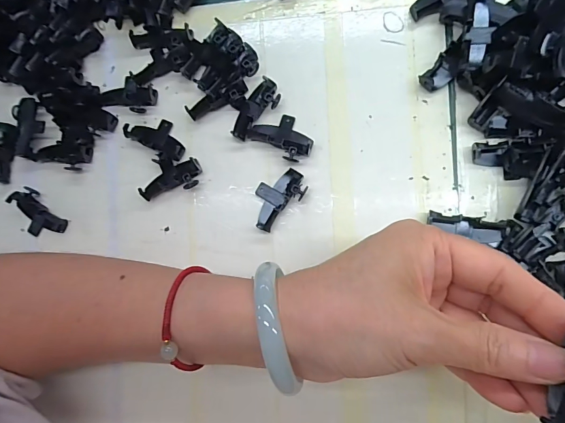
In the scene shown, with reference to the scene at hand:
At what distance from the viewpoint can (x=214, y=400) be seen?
0.243m

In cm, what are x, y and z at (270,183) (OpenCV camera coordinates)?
(-0.8, -1.8, 24.6)

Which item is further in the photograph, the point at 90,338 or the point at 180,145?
the point at 180,145

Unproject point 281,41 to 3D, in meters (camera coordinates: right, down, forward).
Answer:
(-0.001, -0.111, 0.254)

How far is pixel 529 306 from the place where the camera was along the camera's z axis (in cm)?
15.7

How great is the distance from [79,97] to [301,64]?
15.1 centimetres

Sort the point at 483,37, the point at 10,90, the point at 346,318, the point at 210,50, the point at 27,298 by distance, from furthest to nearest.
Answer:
the point at 10,90 > the point at 210,50 > the point at 483,37 > the point at 27,298 > the point at 346,318

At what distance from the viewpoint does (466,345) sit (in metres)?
0.150

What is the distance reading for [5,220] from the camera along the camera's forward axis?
0.893 ft

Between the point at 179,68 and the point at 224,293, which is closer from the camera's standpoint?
the point at 224,293

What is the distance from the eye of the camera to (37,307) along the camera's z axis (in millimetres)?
186

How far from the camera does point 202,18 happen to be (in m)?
0.264

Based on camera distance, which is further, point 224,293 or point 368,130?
point 368,130

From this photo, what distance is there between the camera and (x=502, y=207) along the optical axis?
22.4cm

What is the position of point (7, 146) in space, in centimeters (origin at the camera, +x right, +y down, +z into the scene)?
(-19.1, -4.5, 26.8)

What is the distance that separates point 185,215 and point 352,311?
0.142m

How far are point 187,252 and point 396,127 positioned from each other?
0.503 ft

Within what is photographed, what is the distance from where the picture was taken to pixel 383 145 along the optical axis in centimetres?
23.8

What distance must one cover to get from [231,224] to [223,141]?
0.180ft

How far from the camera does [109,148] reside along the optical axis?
0.874 ft

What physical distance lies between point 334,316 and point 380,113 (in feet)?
0.459

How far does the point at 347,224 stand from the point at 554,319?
11.4 centimetres

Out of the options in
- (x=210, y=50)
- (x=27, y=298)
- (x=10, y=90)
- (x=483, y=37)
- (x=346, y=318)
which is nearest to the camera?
(x=346, y=318)
